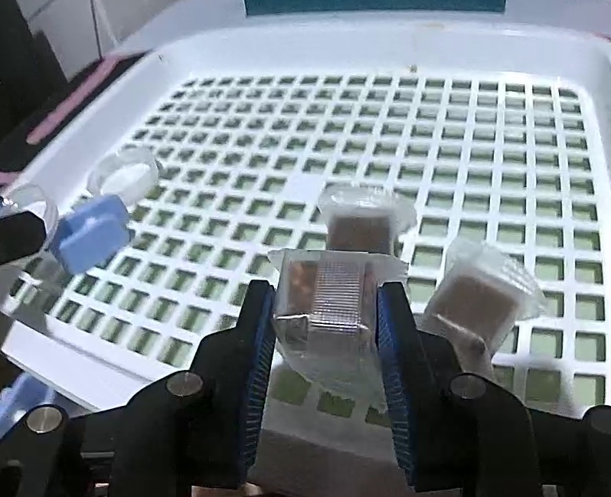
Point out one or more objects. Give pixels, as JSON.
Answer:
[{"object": "clear-wrapped brown packet", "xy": [323, 308]}]

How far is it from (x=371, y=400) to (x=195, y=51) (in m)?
0.282

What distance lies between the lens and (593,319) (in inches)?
5.56

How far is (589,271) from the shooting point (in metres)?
0.154

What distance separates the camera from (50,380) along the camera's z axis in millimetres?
139

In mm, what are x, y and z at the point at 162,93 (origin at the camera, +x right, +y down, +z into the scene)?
(-104, -109, 315)

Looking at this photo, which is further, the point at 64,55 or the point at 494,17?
the point at 64,55

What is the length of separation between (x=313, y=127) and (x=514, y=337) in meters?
0.157

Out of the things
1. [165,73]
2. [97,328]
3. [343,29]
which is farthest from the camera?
[165,73]

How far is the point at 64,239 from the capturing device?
0.643 ft

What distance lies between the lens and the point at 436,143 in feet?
0.717

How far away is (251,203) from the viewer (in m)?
0.218

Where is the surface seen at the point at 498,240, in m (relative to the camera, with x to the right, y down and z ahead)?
(0.074, -0.001, 0.172)

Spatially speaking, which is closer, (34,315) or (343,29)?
(34,315)

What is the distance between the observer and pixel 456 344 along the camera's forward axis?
0.439 feet

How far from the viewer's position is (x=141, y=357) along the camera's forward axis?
17.1 cm

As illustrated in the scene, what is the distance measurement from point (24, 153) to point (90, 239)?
7.71 inches

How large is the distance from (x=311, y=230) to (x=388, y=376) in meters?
0.107
